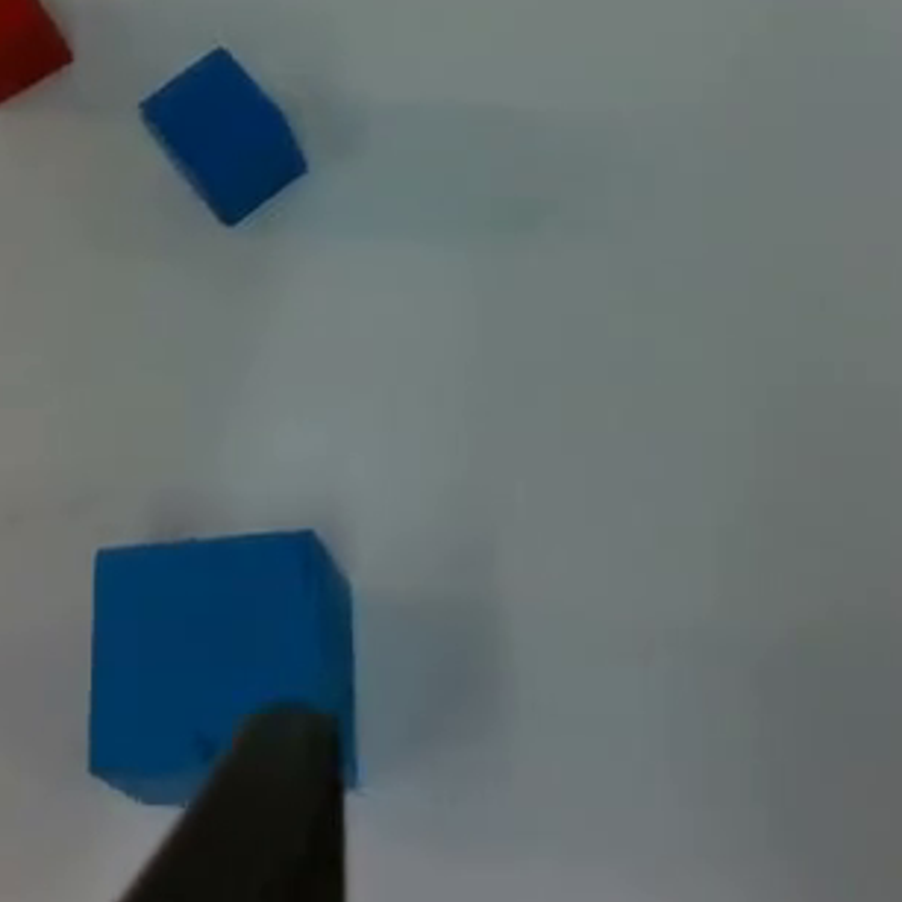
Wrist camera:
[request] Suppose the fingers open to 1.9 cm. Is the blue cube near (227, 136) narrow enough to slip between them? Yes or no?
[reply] no
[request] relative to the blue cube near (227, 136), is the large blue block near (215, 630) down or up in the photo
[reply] down
